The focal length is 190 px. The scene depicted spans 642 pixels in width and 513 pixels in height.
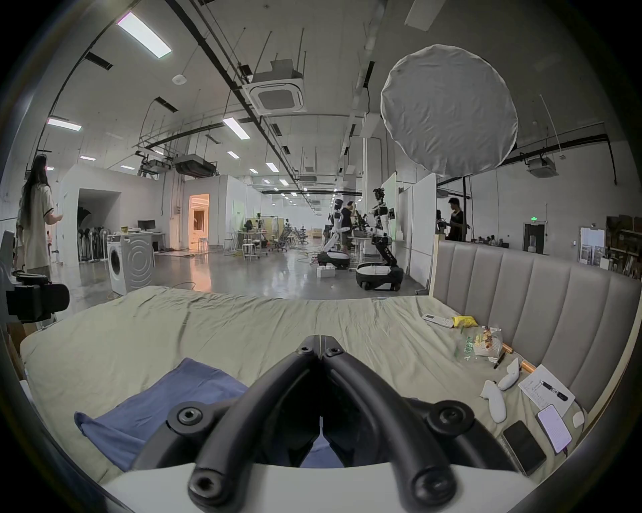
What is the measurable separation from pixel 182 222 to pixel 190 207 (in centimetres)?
69.0

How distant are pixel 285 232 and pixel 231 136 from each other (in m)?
4.321

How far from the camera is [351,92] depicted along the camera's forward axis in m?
4.070

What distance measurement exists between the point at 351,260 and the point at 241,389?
4439 millimetres

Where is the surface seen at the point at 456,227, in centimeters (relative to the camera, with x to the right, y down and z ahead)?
(281.9, -59.6, 327.6)

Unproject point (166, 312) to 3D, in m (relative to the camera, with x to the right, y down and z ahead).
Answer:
(-0.749, 0.268, 0.688)

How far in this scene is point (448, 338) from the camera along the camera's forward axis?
0.573 meters

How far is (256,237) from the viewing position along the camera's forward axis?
662.7 centimetres

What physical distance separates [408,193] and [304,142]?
5.320 metres

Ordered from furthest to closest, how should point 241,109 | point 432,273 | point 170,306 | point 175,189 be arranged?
1. point 175,189
2. point 241,109
3. point 432,273
4. point 170,306

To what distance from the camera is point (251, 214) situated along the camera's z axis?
7331 millimetres

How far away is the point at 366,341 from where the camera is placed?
623 millimetres

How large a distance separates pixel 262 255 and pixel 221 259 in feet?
4.366

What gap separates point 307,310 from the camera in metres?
0.895

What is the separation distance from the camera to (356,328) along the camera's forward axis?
72.1 cm

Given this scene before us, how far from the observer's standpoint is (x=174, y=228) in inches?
233.15

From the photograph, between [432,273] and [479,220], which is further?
[479,220]

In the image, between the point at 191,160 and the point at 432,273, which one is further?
the point at 191,160

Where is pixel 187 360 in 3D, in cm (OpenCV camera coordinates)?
(-40.0, 31.0, 41.8)

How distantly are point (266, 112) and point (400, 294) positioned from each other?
4.149 metres

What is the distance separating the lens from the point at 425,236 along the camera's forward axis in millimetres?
2694

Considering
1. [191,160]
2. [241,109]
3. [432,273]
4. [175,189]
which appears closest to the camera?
[432,273]

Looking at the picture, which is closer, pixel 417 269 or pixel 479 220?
pixel 417 269
